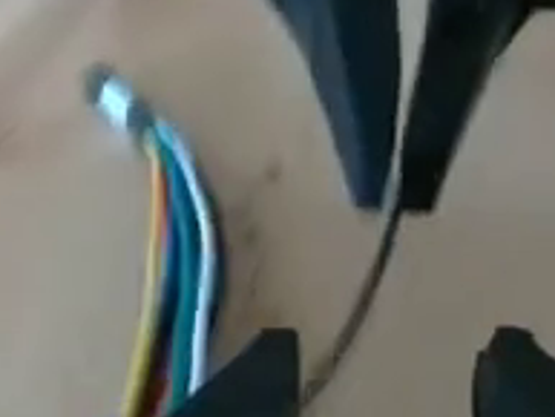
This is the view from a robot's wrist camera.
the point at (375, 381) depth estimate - 199 millimeters
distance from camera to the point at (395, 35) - 126 millimeters
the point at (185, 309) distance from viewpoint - 218 millimeters
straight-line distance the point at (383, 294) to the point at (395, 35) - 102 millimeters
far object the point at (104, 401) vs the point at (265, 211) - the point at (265, 211)
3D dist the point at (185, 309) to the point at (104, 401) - 28 millimeters
